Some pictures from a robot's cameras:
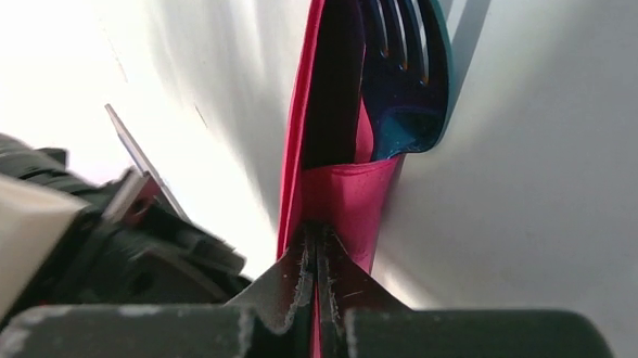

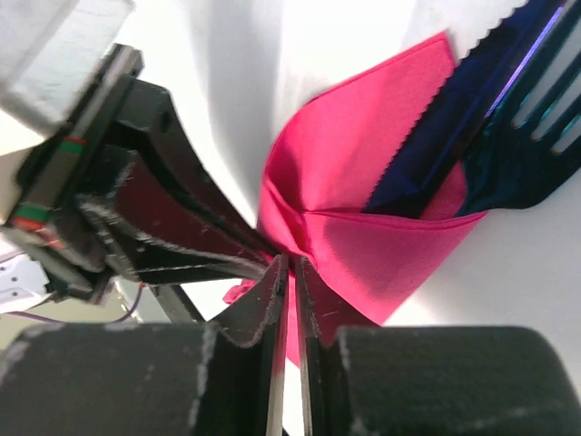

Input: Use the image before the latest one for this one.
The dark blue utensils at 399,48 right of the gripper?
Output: yes
